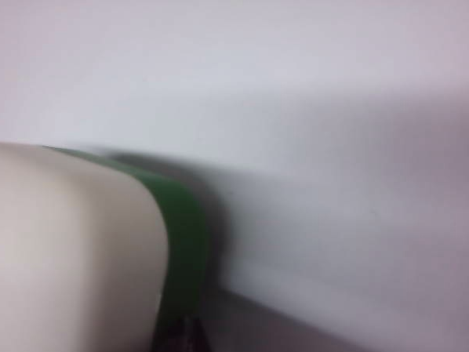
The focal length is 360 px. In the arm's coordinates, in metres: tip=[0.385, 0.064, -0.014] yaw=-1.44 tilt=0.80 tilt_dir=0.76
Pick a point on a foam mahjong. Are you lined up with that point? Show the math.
Foam mahjong: at (62, 259)
Spot straight below the gripper: (189, 325)
Offset right in the picture ≈ -0.009 m
Offset up in the picture ≈ 0.020 m
Picture right, in the arm's axes = (cos(yaw), sin(yaw)) = (cos(-1.44), sin(-1.44)) = (0.130, -0.991)
Picture up, in the arm's axes = (-sin(yaw), cos(yaw)) = (0.991, 0.130)
Move = offset right · picture right + offset up · picture up = -0.009 · (0.130, -0.991) + 0.020 · (0.991, 0.130) = (0.019, 0.012) m
New position = tip + move = (0.385, 0.064) + (0.019, 0.012) = (0.404, 0.076) m
Distance to move = √(0.019² + 0.012²) = 0.022 m
Lined up (within 0.02 m)? 0.022 ≥ 0.02, so no
